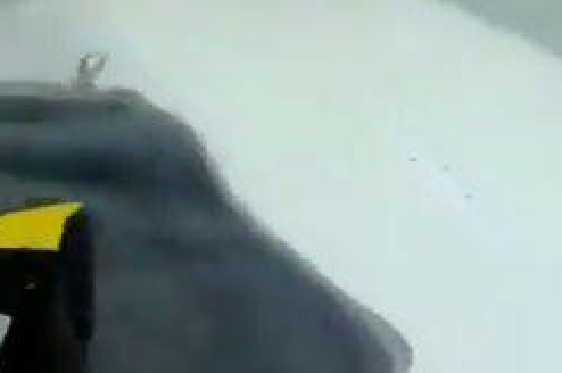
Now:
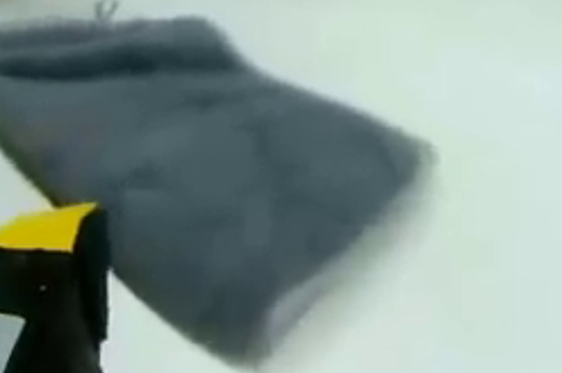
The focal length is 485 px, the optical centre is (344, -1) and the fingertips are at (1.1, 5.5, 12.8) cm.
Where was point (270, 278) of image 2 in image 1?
out of view
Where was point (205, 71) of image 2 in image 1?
[178, 200]
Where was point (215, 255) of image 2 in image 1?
out of view
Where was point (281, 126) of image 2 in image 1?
[248, 311]
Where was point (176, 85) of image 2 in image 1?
[142, 213]
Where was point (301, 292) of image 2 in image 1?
out of view
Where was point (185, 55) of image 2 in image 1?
[158, 174]
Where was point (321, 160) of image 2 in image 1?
[284, 366]
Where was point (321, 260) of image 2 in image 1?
out of view
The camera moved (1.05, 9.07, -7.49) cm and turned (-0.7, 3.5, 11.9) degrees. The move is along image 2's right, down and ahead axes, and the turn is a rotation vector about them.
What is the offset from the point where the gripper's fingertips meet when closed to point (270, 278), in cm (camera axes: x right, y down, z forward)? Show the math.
Same point in image 1: out of view, so can't triangulate
Depth by eye ≈ 18.2 cm
Right of the camera ≈ -3.2 cm
Down from the camera ≈ 12.0 cm
Offset = (right, down, depth) - fingertips = (-3.2, 12.0, 18.2) - (1.1, 5.5, 12.8) = (-4.3, 6.5, 5.4) cm
Would the fingertips close on that exact spot? no
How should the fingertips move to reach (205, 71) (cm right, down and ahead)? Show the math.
Same point in image 1: (178, 200)
Lens distortion: too large to triangulate
Depth by eye ≈ 35.1 cm
Right of the camera ≈ -10.4 cm
Down from the camera ≈ 5.4 cm
Offset = (right, down, depth) - fingertips = (-10.4, 5.4, 35.1) - (1.1, 5.5, 12.8) = (-11.5, -0.1, 22.3) cm
Would the fingertips close on that exact spot? no
